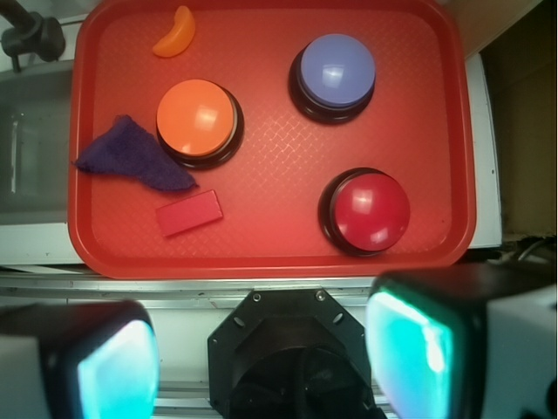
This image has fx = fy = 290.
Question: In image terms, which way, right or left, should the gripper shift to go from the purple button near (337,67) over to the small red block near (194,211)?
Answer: left

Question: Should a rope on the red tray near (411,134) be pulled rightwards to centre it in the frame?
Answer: no

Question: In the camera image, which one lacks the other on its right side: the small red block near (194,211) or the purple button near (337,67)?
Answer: the purple button

